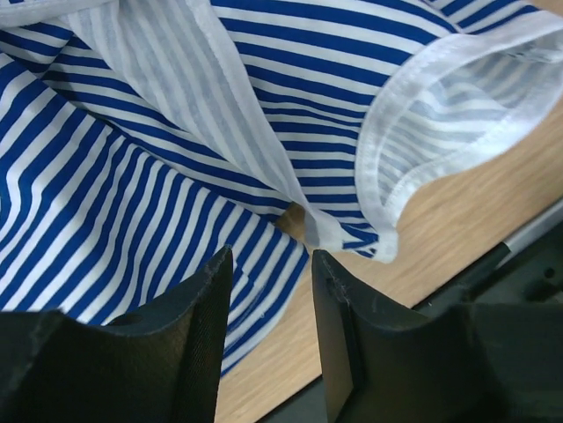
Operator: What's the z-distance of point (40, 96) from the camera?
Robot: 0.152 meters
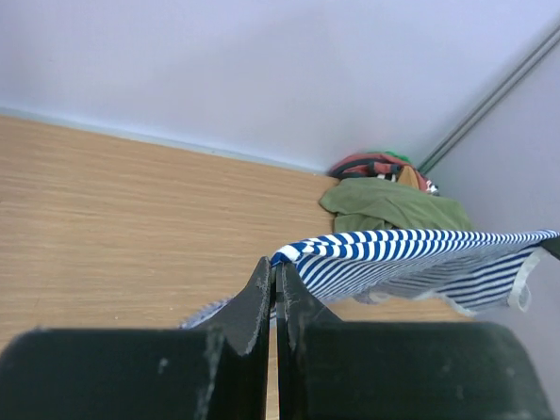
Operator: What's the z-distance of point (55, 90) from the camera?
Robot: 0.701 meters
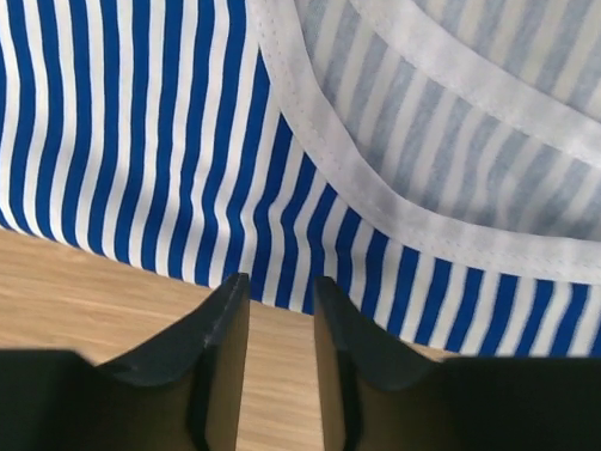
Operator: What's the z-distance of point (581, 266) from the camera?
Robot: 0.142 meters
